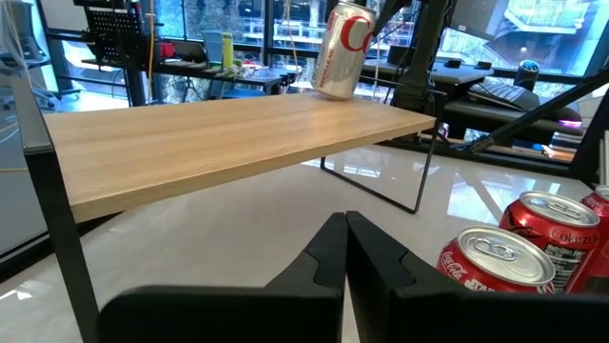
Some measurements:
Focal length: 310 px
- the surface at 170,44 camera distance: 2.53 meters
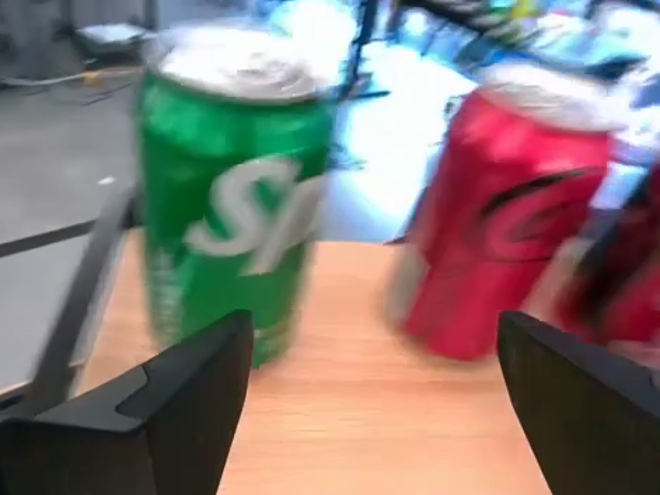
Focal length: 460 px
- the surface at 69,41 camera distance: 2.57 meters
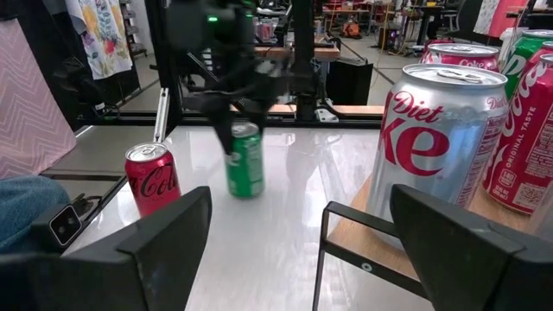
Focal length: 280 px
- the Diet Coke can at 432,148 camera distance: 0.16 meters
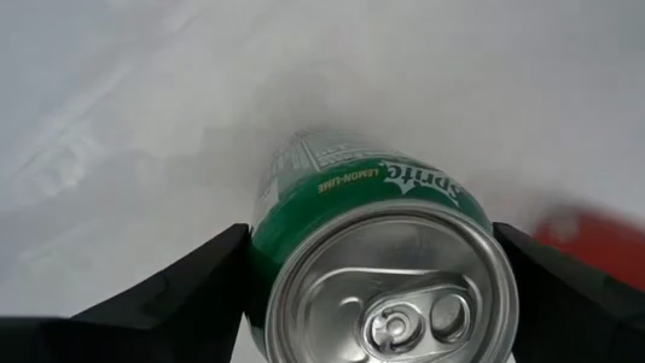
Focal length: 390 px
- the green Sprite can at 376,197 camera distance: 0.08 meters
